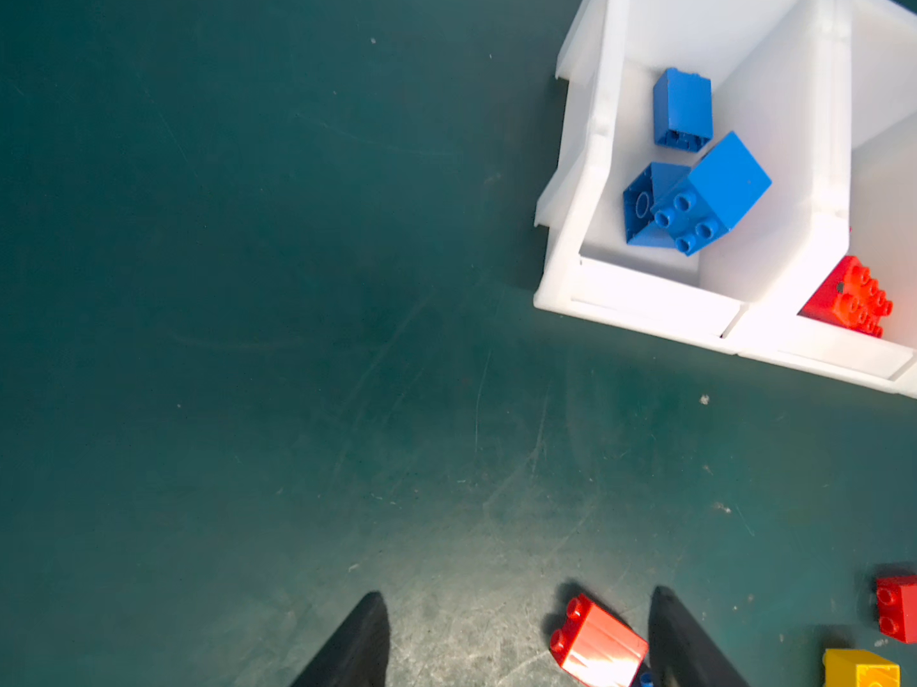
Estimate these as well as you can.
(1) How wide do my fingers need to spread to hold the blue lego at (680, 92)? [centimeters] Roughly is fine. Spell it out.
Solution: Four centimetres.
